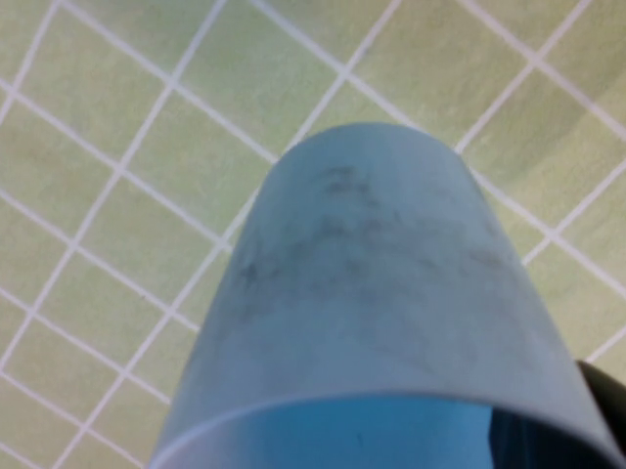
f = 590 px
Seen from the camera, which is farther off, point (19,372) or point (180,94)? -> point (19,372)
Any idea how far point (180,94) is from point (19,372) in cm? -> 16.4
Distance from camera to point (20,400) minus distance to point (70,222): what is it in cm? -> 4.3
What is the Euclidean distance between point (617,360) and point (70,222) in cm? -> 23.8
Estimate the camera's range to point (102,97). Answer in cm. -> 23.2
